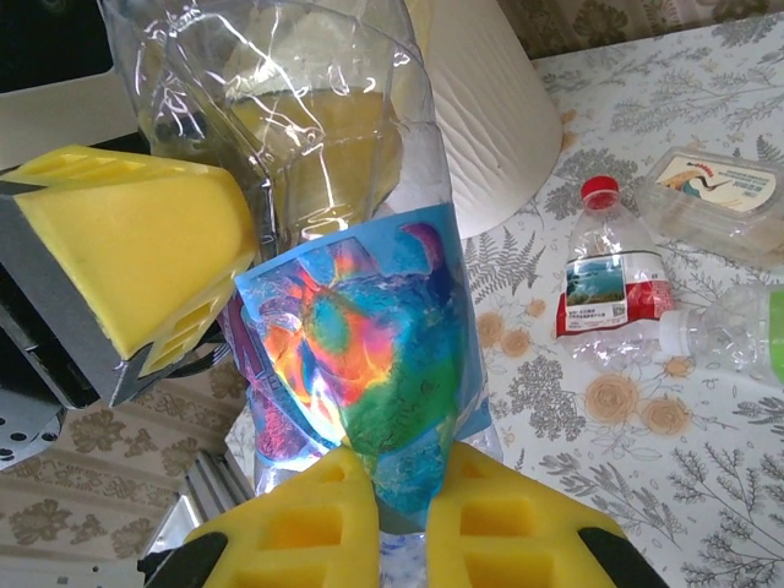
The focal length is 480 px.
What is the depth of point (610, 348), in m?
0.365
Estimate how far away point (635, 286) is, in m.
0.371
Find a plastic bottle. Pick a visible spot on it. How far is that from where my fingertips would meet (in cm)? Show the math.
Where the fingertips would meet: at (401, 475), depth ~ 9.3 cm
Plastic bottle: at (616, 294), depth ~ 37.6 cm
Ahead = object depth - fingertip depth = 37.6 - 9.3 = 28.3 cm
Right of the fingertips ~ 17.4 cm
Down from the fingertips ~ -3.5 cm
Straight-line distance = sqrt(ahead**2 + right**2 + down**2) = sqrt(28.3**2 + 17.4**2 + (-3.5)**2) = 33.4 cm
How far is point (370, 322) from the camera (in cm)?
7.2
